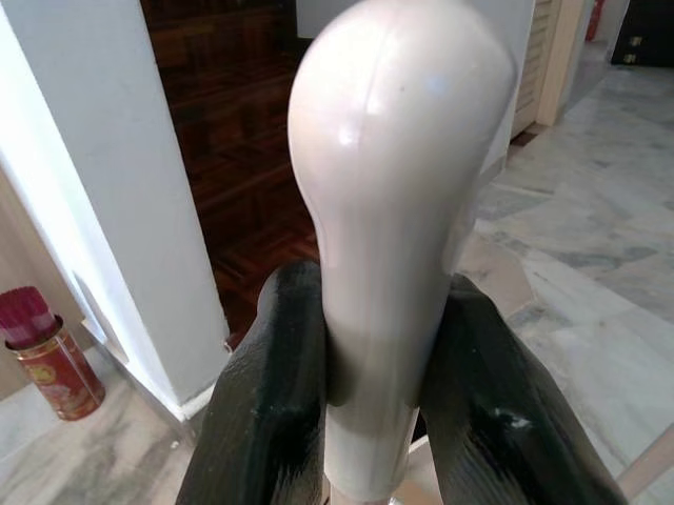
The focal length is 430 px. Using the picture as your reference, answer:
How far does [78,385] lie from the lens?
94.1 cm

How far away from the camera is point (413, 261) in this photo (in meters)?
0.061

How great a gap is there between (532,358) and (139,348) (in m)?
0.896

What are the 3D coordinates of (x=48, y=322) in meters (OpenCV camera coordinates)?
(-0.597, 0.145, 0.877)

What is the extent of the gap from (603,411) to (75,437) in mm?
1150

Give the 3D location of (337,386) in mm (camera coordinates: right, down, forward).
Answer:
(-1, 25, 81)

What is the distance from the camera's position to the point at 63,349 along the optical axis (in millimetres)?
895

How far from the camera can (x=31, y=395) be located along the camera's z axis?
3.427 ft

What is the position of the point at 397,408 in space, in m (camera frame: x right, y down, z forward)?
(0.011, 0.030, 0.083)

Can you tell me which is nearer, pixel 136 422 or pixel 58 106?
pixel 58 106

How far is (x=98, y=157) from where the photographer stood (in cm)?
57.4

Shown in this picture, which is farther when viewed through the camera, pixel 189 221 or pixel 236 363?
pixel 189 221

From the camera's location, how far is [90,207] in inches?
23.33

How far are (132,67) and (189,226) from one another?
0.255m

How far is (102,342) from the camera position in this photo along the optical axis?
3.482ft

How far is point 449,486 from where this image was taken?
68mm

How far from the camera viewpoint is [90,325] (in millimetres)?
1108

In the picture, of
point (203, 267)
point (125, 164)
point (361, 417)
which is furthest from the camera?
point (203, 267)

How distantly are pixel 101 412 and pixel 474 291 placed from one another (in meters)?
1.139

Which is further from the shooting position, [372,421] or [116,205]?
[116,205]

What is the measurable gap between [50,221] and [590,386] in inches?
47.00

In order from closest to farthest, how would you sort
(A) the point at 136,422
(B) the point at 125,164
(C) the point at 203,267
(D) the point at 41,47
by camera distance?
(D) the point at 41,47
(B) the point at 125,164
(C) the point at 203,267
(A) the point at 136,422

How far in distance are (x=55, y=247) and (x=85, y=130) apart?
1.589 feet
